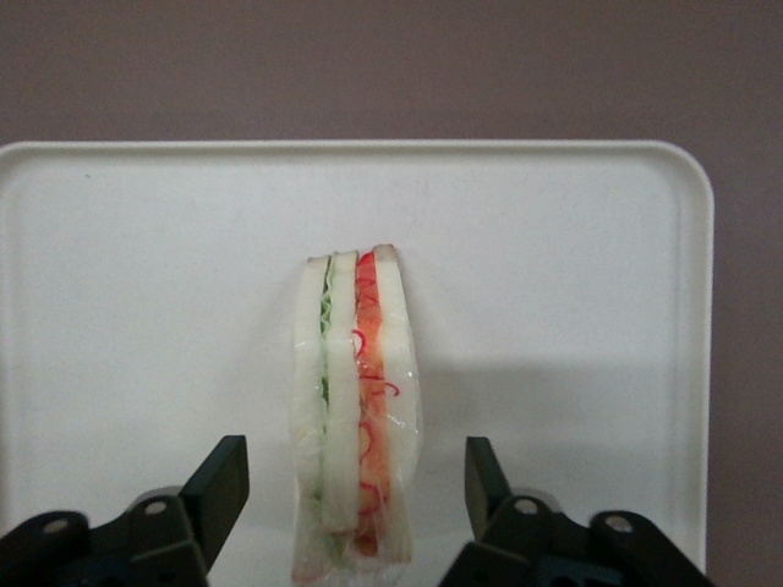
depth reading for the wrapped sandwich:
7.0 in
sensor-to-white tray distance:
9.9 in
